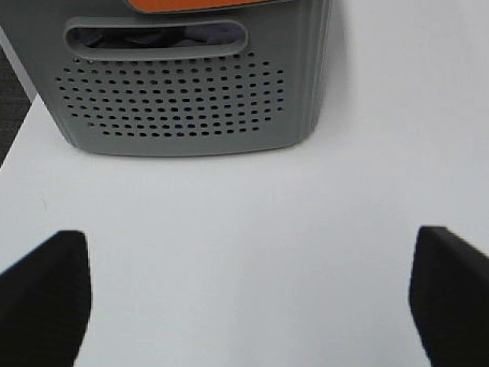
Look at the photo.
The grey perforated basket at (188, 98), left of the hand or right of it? left
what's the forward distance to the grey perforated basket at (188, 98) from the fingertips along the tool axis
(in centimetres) 27.7 cm
